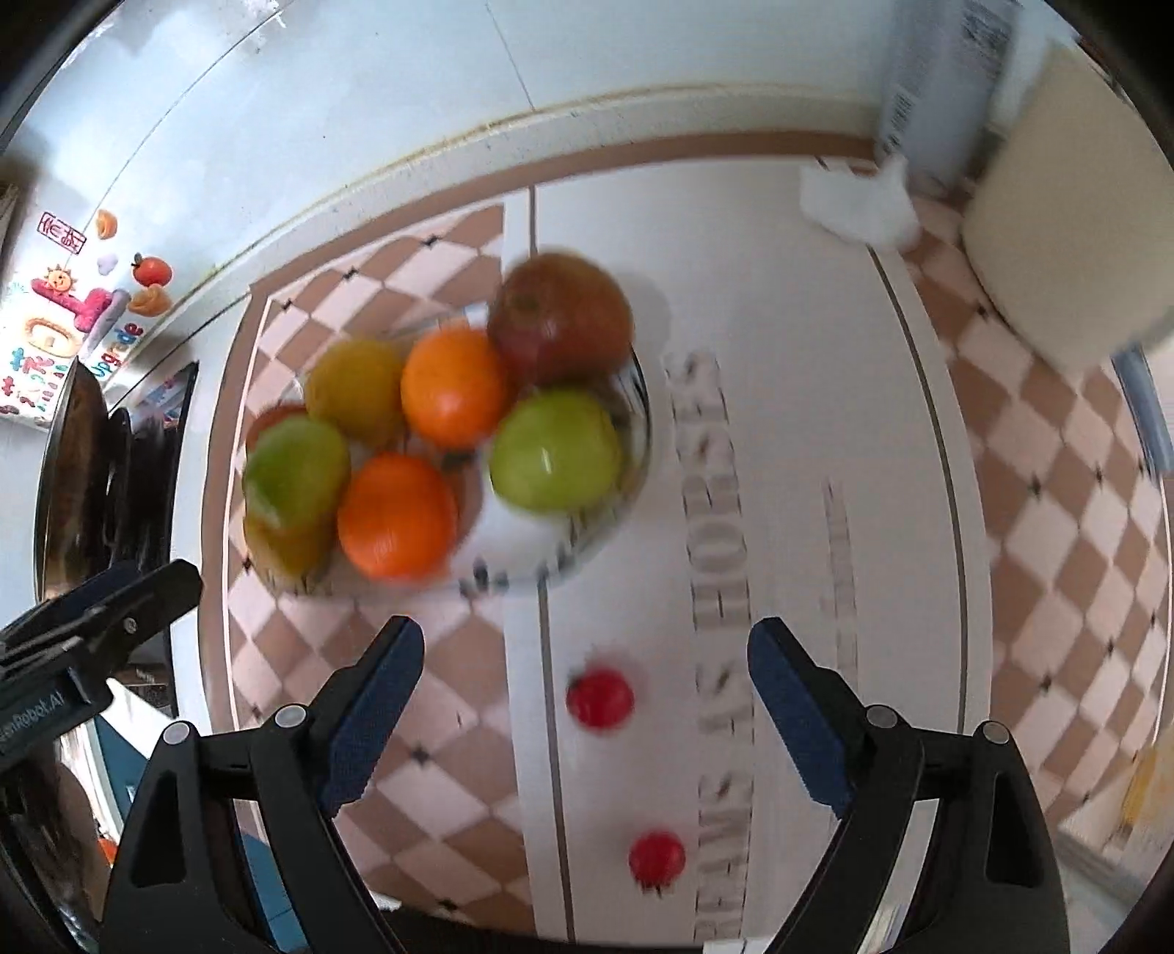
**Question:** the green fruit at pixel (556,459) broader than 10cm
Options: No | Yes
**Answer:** No

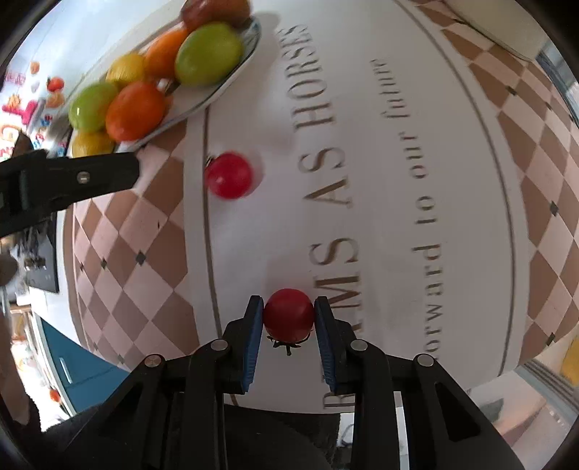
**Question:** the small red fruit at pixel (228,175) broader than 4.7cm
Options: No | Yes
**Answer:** No

